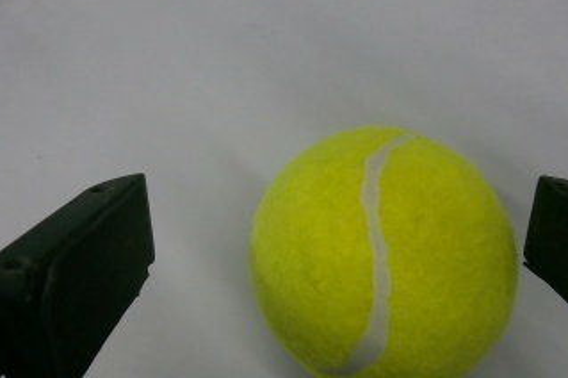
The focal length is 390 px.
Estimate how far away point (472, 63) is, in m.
0.160
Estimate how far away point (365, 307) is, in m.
0.074
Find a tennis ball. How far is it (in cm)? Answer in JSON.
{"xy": [383, 257], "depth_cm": 7.4}
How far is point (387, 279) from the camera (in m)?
0.074
